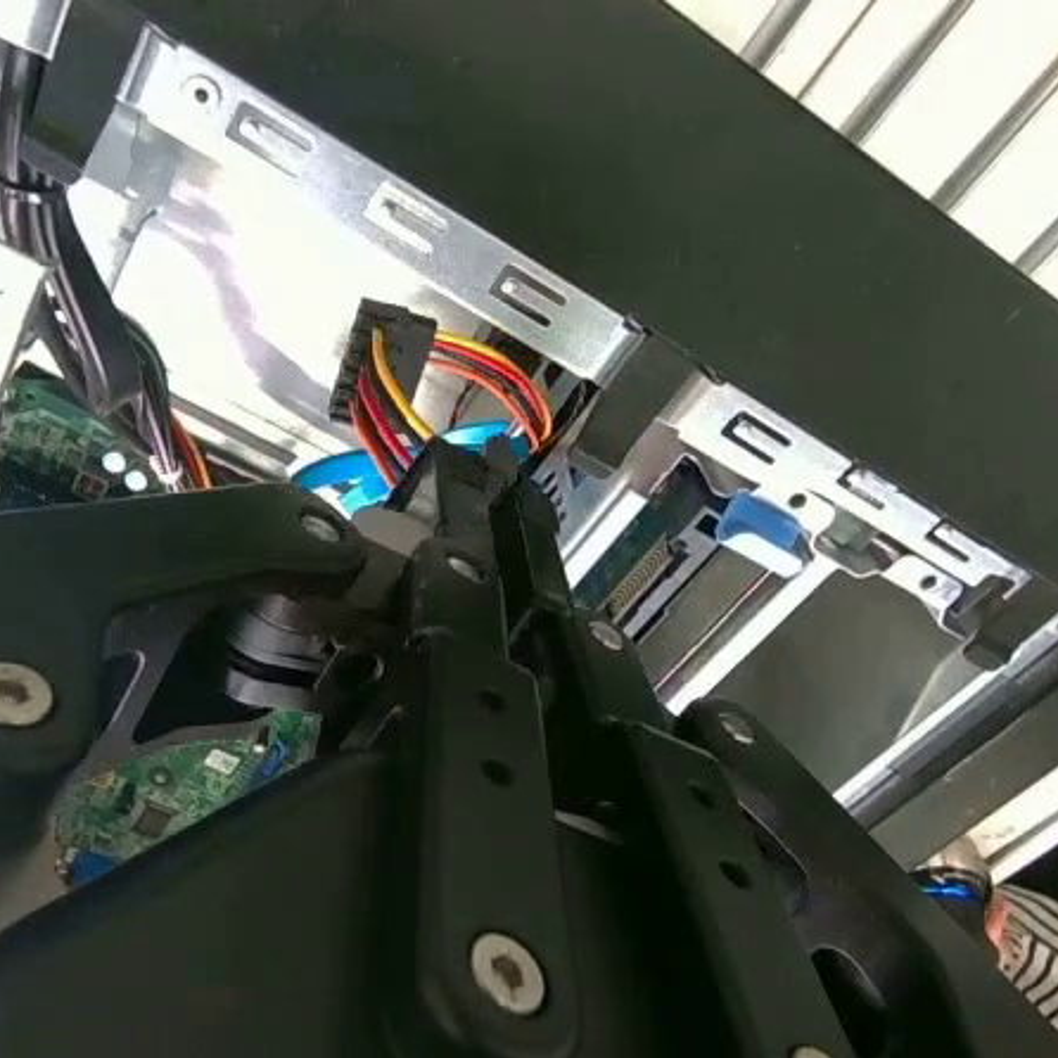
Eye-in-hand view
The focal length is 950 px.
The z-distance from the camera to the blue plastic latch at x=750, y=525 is 6.9 inches.
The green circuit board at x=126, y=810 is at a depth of 17.2 inches.
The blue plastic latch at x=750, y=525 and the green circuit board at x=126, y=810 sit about 13.7 inches from each other.
